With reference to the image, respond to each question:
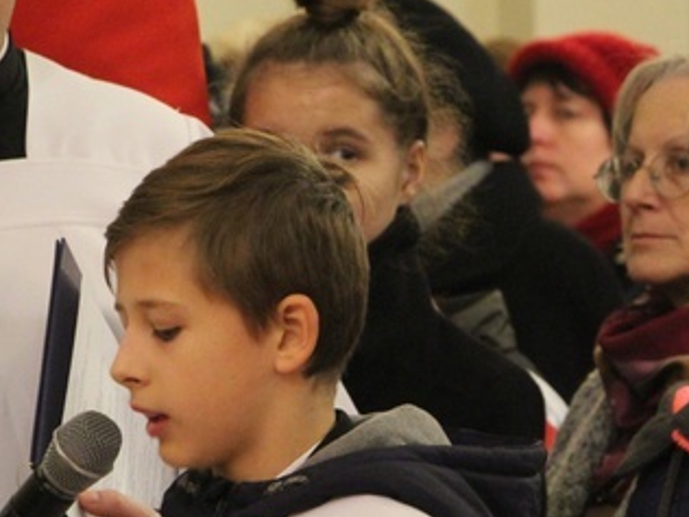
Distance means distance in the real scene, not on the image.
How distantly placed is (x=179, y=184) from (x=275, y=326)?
7.2 inches

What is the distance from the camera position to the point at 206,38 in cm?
1252

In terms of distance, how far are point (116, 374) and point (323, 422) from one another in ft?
1.01

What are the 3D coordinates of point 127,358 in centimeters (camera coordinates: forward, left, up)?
(454, 23, -10)

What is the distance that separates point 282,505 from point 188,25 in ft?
7.35

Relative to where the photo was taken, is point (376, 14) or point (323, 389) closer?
point (323, 389)

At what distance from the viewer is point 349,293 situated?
15.4ft

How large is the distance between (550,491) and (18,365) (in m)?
1.60

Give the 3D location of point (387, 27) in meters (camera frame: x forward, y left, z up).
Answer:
(7.20, -0.07, 0.38)

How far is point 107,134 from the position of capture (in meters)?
5.71

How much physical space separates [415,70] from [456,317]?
1065mm

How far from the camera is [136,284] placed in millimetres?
4580

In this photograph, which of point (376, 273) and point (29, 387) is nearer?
point (29, 387)

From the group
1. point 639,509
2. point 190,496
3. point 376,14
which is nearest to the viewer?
point 190,496

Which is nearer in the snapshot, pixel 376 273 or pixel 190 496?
pixel 190 496

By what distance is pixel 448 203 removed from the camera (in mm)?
8514

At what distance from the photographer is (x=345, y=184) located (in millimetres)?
5824

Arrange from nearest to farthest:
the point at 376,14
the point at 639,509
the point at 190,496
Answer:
the point at 190,496
the point at 639,509
the point at 376,14

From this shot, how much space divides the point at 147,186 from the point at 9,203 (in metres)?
0.82

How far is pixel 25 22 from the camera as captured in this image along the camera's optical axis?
21.6 feet

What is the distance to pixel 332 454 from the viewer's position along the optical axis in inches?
181

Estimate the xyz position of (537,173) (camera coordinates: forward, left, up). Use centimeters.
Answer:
(1084, -48, 21)

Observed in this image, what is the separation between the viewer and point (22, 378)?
5371 millimetres
